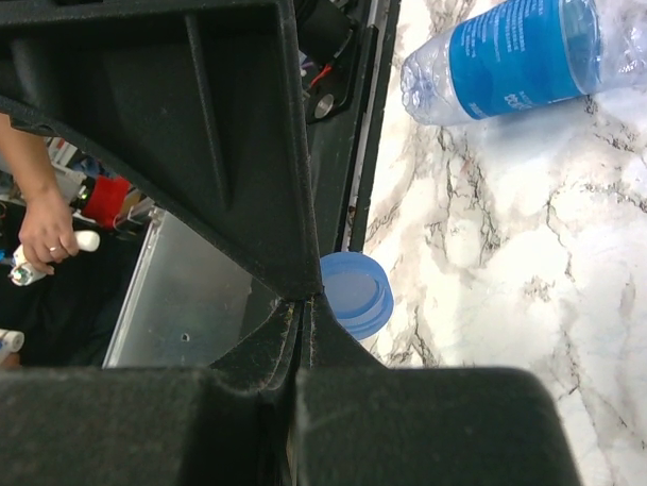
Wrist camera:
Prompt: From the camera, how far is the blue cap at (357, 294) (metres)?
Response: 0.15 metres

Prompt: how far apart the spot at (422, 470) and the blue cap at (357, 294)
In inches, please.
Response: 5 inches

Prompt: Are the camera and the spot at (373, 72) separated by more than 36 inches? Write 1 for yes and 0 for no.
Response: 0

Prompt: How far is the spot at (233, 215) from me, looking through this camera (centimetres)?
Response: 11 centimetres

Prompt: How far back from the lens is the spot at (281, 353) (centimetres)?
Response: 9 centimetres

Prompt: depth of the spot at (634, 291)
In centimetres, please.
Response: 19 centimetres

